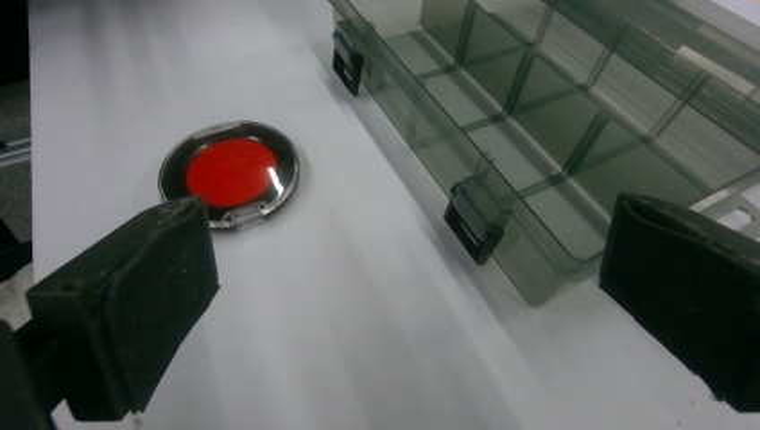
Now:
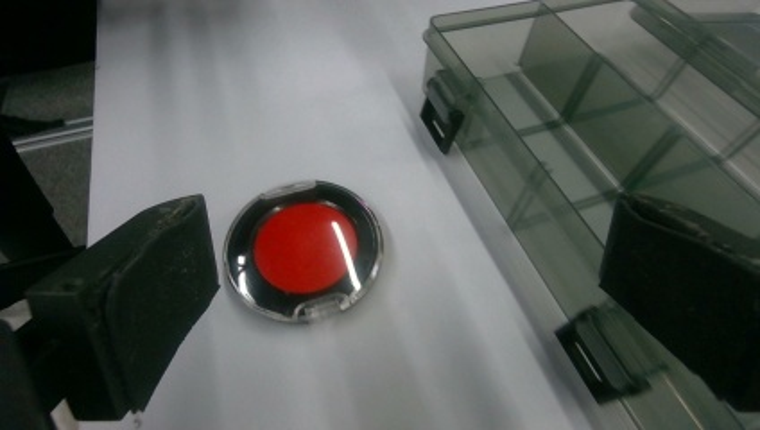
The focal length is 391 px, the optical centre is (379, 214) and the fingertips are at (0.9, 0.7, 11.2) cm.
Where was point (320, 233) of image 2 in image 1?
[245, 160]
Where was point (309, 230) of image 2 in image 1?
[235, 159]
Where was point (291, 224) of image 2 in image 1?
[219, 156]
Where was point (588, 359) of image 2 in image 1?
[467, 229]
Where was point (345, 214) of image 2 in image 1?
[266, 144]
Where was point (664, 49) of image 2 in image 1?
[539, 3]
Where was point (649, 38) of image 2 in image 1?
out of view
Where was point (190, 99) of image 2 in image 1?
[125, 69]
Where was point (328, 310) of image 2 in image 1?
[252, 215]
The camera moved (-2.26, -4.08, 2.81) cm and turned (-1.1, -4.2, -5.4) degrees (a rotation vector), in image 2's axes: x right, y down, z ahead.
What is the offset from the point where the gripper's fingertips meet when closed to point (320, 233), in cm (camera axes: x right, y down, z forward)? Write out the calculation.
In image 1: (245, 160)
Lens distortion: small
Corrected for the turn = (245, 160) rotated by (1.1, 4.2, 5.4) degrees = (282, 143)
Disparity in y = 143 - 233 = -90 px
Pixels from centre = 143 - 214 = -71 px
Depth = (focal length * move down - pixels from centre * move ahead) / disparity = (391 * (-4.08) - (-71) * 2.81) / (-90) = (-1595.28 - (-199.51)) / (-90) = -1395.77 / (-90) = 15.5 cm
Right of the camera = (x - centre x) * depth / focal length = (320 - 379) * 15.5 / 391 = -2.3 cm
Down from the camera = (y - centre y) * depth / focal length = (233 - 214) * 15.5 / 391 = 0.8 cm
Offset = (right, down, depth) - fingertips = (-2.3, 0.8, 15.5) - (0.9, 0.7, 11.2) = (-3.2, 0.1, 4.3) cm
Between the fingers? no
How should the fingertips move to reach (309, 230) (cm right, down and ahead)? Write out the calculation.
In image 1: (235, 159)
Lens distortion: small
Corrected for the turn = (235, 159) rotated by (1.1, 4.2, 5.4) degrees = (272, 141)
Disparity in y = 141 - 230 = -89 px
Pixels from centre = 141 - 214 = -73 px
Depth = (focal length * move down - pixels from centre * move ahead) / disparity = (391 * (-4.08) - (-73) * 2.81) / (-89) = (-1595.28 - (-205.13)) / (-89) = -1390.15 / (-89) = 15.6 cm
Right of the camera = (x - centre x) * depth / focal length = (309 - 379) * 15.6 / 391 = -2.8 cm
Down from the camera = (y - centre y) * depth / focal length = (230 - 214) * 15.6 / 391 = 0.6 cm
Offset = (right, down, depth) - fingertips = (-2.8, 0.6, 15.6) - (0.9, 0.7, 11.2) = (-3.7, -0.1, 4.4) cm
Between the fingers? no
